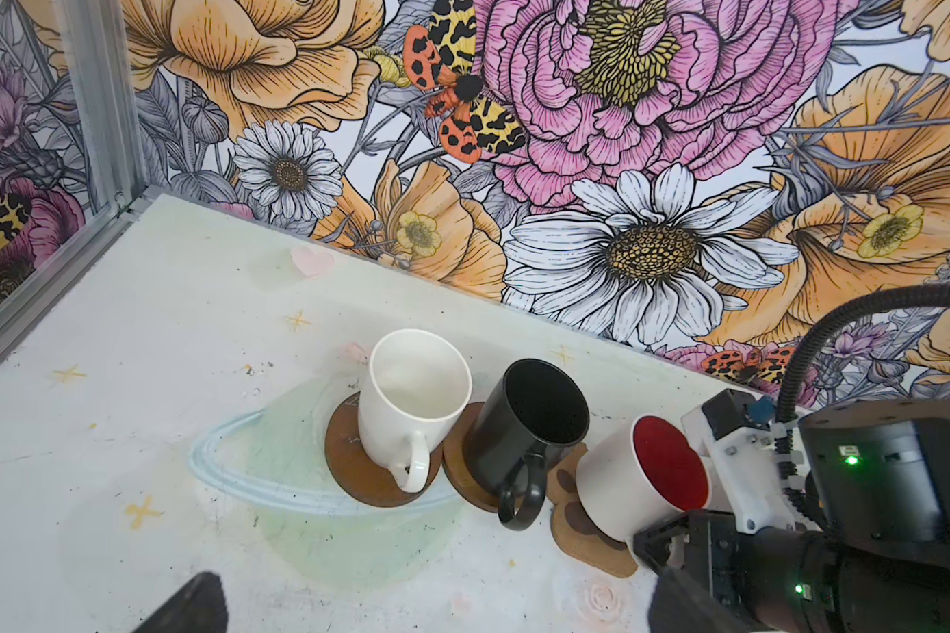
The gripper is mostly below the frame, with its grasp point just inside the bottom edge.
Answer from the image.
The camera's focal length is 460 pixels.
Question: How far do the fingertips need to slide left or right to match up with the brown coaster at <363, 479>? [centimeters]
Answer: Left: 6.3 centimeters

Question: Under 40 centimeters from my fingertips to the black cup at <505, 433>?
Answer: Yes

Question: Please estimate the fingertips' distance from the red-lined white mug at <642, 479>. [centimeters]
Answer: 31.7 centimeters

Question: What's the approach distance from the fingertips to the brown coaster at <363, 479>? [centimeters]
Answer: 24.5 centimeters

